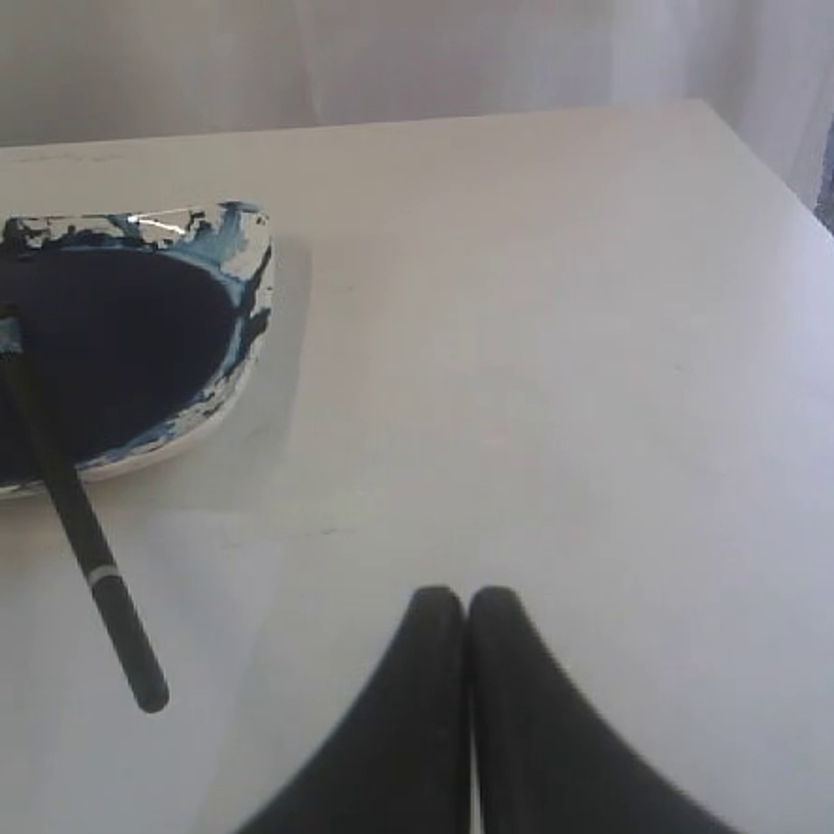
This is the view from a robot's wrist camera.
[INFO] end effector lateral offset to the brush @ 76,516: 12.4 centimeters left
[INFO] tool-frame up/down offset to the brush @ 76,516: 6.9 centimeters down
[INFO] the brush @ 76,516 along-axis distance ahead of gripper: 18.3 centimeters
